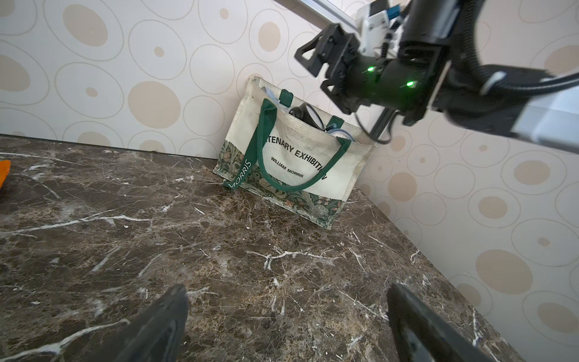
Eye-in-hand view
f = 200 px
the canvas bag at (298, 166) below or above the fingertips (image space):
Above
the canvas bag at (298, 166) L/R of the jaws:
Right
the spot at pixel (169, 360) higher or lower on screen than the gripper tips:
Lower
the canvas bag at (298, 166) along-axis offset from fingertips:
13.3 in
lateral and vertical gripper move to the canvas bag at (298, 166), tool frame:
Right by 1.0 in, down by 3.3 in
